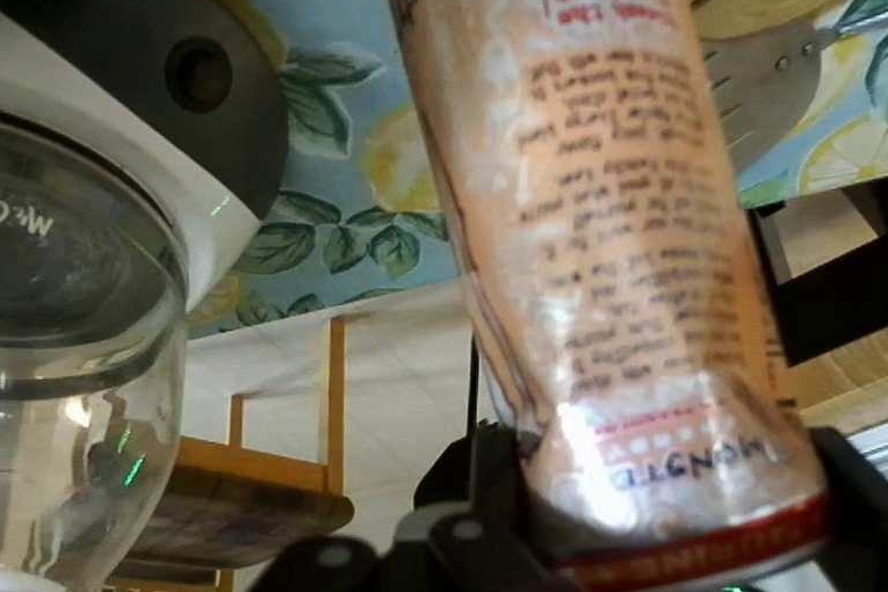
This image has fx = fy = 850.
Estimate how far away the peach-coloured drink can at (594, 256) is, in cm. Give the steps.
Physical span ≈ 5.2 cm
Opposite edges: (466, 293), (744, 214)
Span in the image = sqrt((744 - 466)^2 + (293 - 214)^2) = 289 px
Distance = focal length * physical span / span in the image = 850 * 5.2 / 289 = 15.3 cm
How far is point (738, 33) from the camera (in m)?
0.314
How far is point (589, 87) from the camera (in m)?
0.142
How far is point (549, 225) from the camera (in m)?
0.142
